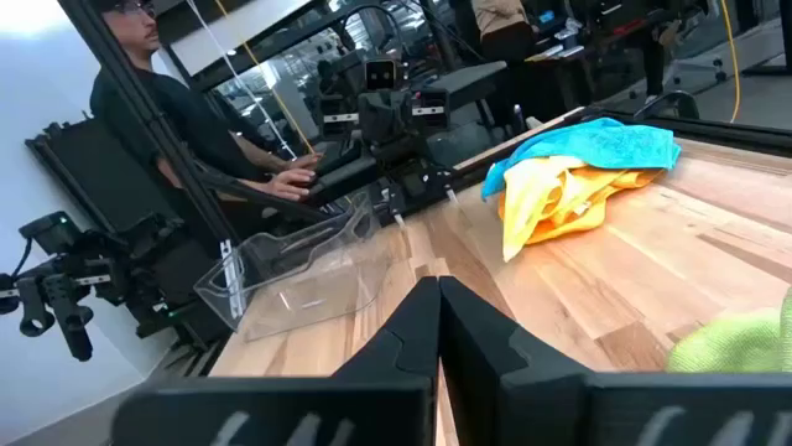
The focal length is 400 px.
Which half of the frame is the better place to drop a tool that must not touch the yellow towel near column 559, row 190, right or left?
Left.
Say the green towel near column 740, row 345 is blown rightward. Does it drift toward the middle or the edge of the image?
The edge.
